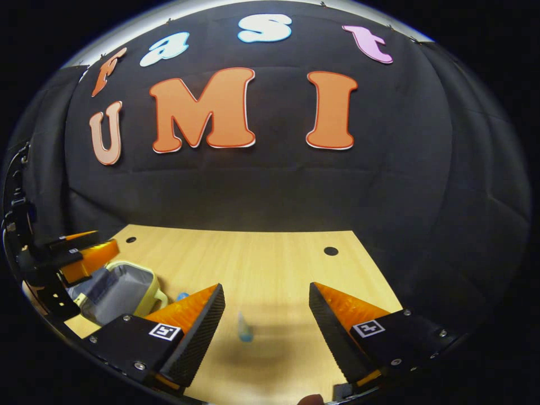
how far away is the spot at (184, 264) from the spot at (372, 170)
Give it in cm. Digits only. 73.3
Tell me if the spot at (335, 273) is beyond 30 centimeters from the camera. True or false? true
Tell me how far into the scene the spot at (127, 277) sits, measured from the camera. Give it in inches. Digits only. 14.9
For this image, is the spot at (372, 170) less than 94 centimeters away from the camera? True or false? true
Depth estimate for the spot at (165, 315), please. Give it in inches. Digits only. 3.3
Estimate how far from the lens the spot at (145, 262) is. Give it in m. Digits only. 0.508
